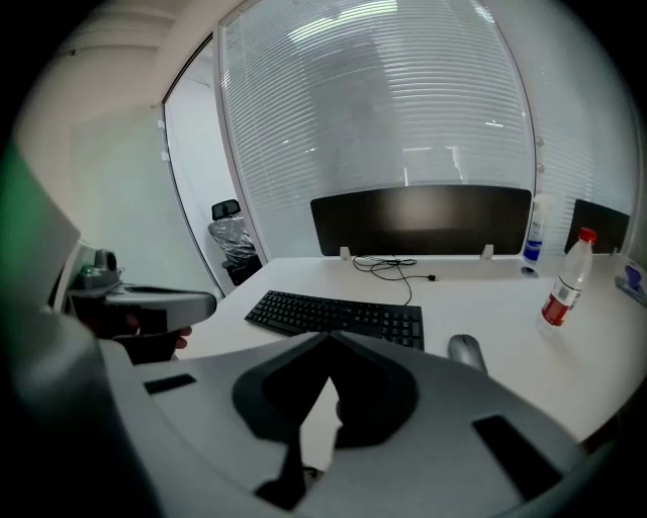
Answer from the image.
Pixel (217,192) closer than pixel (346,287)?
No.
Say which is nearer to the lens: pixel (346,185) or pixel (214,185). Reply in plain English.
pixel (346,185)
What depth would a depth sensor at the camera report for pixel (419,259)? In millimeters, please. A rough figure will do. Reply in plain English.
500 mm, roughly.
Tell me the distance from the viewpoint to pixel (434,289). In millimeters, please. A rough figure will do. Reply in plain English.
359 mm, roughly.
